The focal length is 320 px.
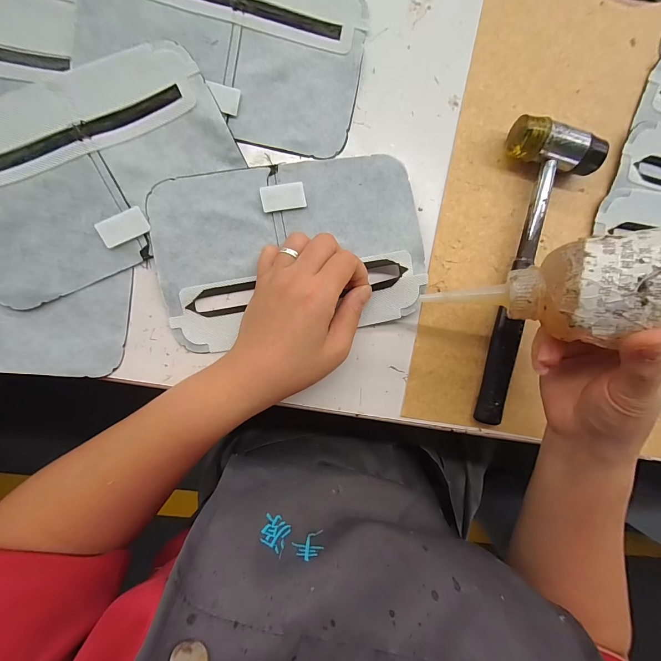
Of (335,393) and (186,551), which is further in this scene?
(335,393)

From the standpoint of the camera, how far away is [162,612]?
12.9 centimetres

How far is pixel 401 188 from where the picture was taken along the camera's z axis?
24.9 centimetres

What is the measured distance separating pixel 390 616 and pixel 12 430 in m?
1.180

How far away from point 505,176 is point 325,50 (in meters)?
0.171

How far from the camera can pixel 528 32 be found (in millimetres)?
259

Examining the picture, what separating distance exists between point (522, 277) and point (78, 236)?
0.294 m

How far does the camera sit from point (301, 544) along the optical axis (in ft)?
0.592

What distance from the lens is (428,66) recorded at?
255 millimetres

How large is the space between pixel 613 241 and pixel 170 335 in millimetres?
282

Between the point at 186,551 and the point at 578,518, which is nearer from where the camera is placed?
the point at 186,551

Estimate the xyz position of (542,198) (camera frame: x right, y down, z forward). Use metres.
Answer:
(0.166, -0.103, 0.253)

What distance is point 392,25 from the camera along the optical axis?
0.814 ft

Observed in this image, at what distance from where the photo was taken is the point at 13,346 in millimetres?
226

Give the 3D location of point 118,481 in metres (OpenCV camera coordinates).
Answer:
(-0.134, 0.095, 0.203)

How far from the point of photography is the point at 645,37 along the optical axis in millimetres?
266

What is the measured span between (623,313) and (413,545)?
0.172 meters

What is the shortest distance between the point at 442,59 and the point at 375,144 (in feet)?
0.285

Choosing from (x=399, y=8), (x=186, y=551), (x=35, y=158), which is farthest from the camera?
(x=399, y=8)

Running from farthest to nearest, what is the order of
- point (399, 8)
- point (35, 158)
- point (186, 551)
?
point (399, 8) > point (35, 158) > point (186, 551)

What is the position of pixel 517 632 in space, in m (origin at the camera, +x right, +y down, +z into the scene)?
(0.100, 0.161, 0.172)

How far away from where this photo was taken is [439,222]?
0.262 metres

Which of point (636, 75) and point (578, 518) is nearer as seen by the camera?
point (578, 518)
